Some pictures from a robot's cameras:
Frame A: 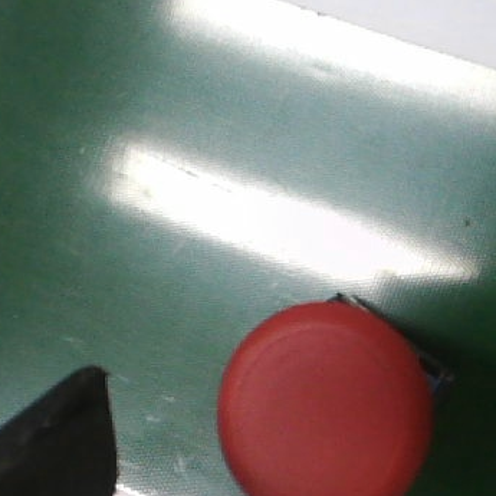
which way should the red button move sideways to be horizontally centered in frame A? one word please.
left
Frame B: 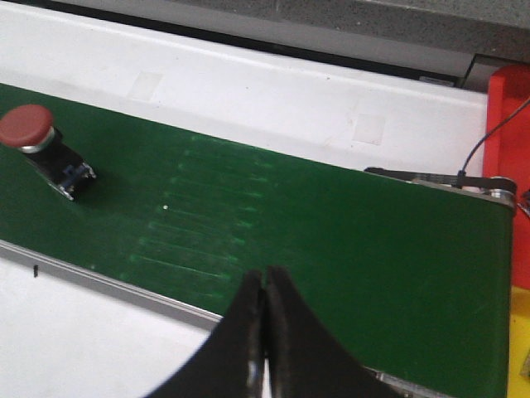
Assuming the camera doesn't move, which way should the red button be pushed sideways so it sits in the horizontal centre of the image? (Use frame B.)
right
